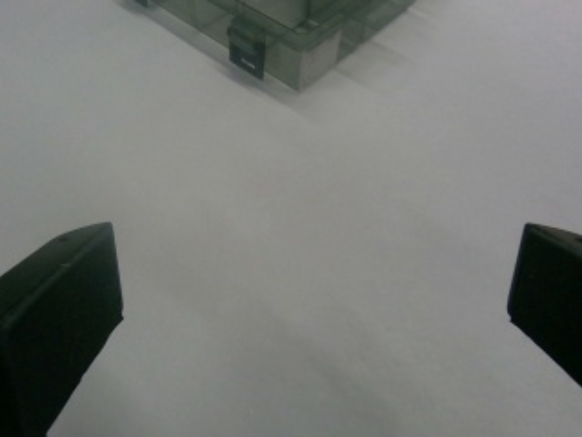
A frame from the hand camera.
Where along the depth axis is point (193, 337), counting from the camera?
Options: 305 millimetres | 53 millimetres | 95 millimetres | 171 millimetres
171 millimetres
Quick check: how far is point (233, 372) from point (137, 93)?
Options: 258 millimetres | 180 millimetres | 369 millimetres | 126 millimetres
180 millimetres
How far is point (379, 88) to point (193, 337)?
Options: 186 millimetres | 269 millimetres
186 millimetres
